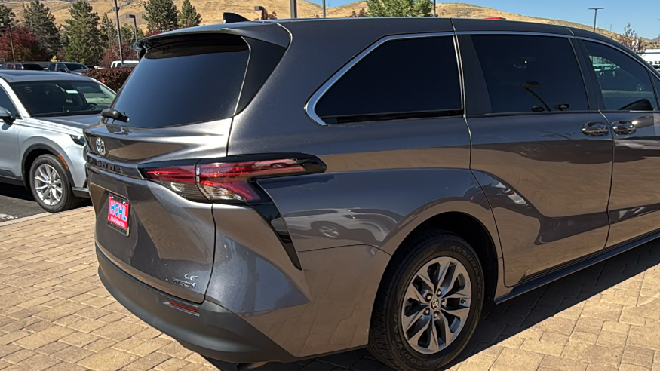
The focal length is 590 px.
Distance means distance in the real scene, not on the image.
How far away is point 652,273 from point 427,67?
112 inches

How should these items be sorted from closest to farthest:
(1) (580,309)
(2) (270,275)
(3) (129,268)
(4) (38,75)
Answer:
1. (2) (270,275)
2. (3) (129,268)
3. (1) (580,309)
4. (4) (38,75)

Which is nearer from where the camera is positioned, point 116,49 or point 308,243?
point 308,243

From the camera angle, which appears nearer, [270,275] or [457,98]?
[270,275]

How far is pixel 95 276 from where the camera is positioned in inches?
199

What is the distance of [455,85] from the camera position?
3197 mm

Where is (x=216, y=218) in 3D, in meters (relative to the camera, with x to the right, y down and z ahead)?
(-0.47, 0.14, 2.52)

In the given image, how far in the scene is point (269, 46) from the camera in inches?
108

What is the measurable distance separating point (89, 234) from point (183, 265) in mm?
3970

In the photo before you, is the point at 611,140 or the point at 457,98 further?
the point at 611,140

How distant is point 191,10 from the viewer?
81.3 metres

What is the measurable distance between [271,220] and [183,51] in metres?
1.12

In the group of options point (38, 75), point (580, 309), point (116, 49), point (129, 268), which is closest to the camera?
point (129, 268)

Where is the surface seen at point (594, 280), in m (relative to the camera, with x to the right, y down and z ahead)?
(2.06, 0.74, 4.45)

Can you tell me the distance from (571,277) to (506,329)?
1.18 m

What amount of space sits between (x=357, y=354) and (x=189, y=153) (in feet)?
5.56

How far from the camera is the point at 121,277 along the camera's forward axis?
10.3 feet

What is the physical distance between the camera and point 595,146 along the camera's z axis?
380 centimetres

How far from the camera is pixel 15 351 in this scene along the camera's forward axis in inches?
149

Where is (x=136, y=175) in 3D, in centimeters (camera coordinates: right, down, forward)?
(-88, -5, 283)

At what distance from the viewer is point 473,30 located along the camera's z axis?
11.1ft

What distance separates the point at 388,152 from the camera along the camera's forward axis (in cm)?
280

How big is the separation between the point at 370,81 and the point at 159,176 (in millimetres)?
1070
